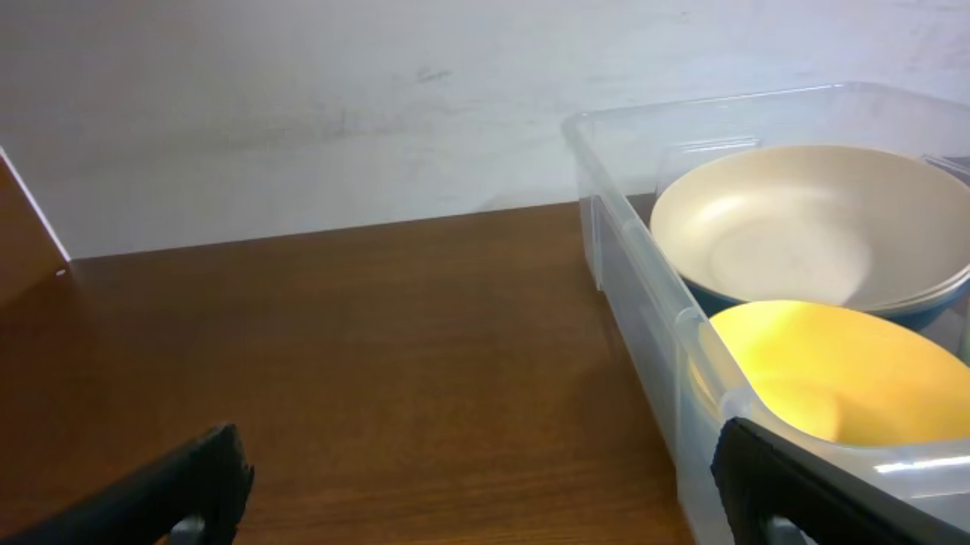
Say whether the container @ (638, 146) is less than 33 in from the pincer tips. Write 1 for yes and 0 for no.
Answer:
1
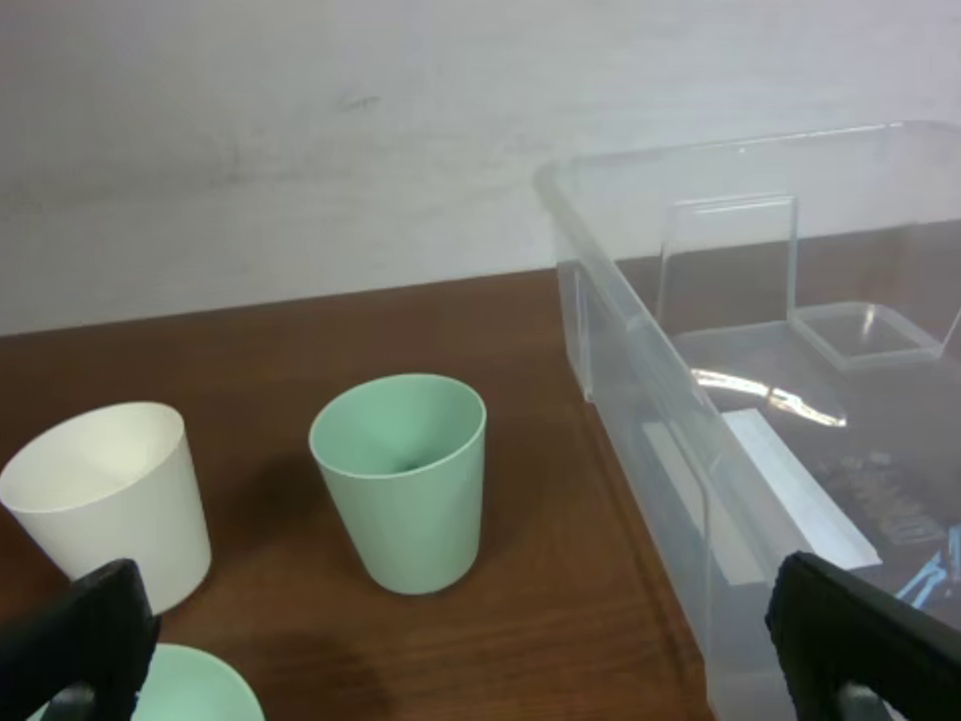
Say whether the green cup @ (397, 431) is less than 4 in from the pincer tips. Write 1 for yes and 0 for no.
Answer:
0
